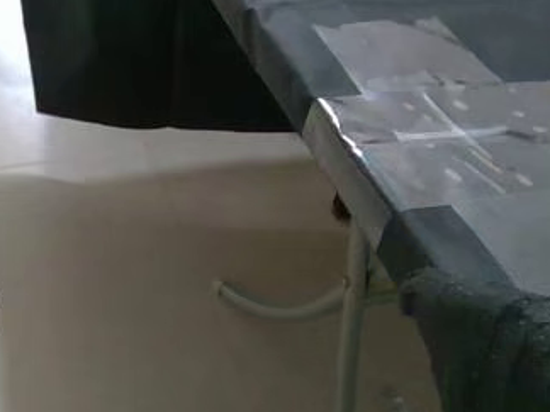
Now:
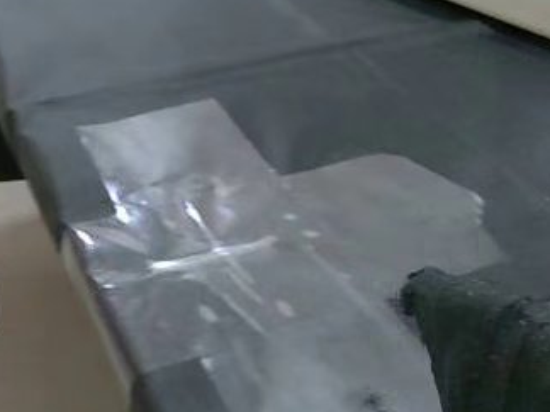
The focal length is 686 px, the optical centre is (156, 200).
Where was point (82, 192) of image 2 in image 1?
[325, 75]
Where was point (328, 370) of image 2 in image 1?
out of view
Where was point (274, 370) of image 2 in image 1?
[521, 221]
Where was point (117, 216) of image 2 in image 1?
[361, 95]
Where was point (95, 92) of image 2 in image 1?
[322, 1]
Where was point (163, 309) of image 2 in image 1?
[413, 167]
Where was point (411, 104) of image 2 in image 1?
out of view
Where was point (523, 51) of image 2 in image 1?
out of view
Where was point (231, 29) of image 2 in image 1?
out of view
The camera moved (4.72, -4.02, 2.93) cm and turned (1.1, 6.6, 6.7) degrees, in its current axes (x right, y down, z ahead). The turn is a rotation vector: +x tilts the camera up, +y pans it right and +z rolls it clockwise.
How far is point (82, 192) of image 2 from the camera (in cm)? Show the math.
Same point in image 1: (325, 75)
Lens distortion: small
Corrected for the turn = (325, 75) rotated by (-1.1, -6.6, -6.7) degrees = (228, 77)
Shift in x = 228 - 82 = 146 px
Pixels from centre = 228 - 156 = 72 px
Depth = (focal length * move right - pixels from centre * move ahead) / shift = (686 * 4.72 - 72 * 2.93) / 146 = (3237.92 - 210.96) / 146 = 3026.96 / 146 = 20.7 cm
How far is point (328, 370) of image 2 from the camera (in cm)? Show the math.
Same point in image 1: out of view, so can't triangulate
Depth ≈ 15.7 cm
